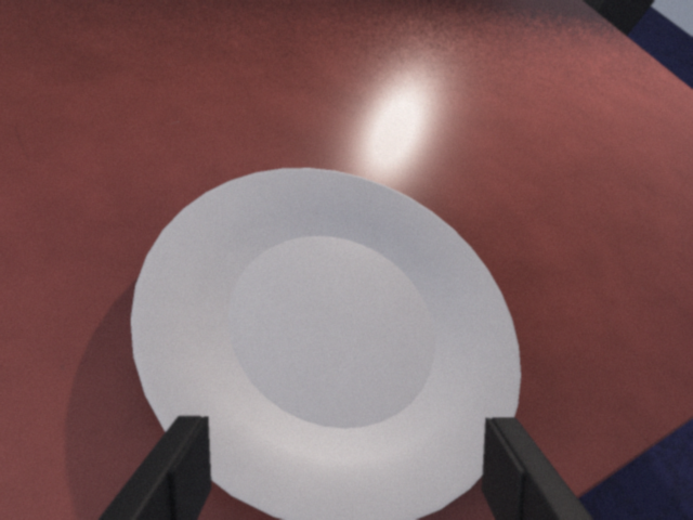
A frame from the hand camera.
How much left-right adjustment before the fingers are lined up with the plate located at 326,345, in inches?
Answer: left by 0.5
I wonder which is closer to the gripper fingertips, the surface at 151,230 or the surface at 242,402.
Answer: surface at 242,402
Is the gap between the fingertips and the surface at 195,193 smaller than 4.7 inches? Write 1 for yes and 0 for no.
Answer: 0
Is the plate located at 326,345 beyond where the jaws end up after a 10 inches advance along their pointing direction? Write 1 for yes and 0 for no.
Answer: 0
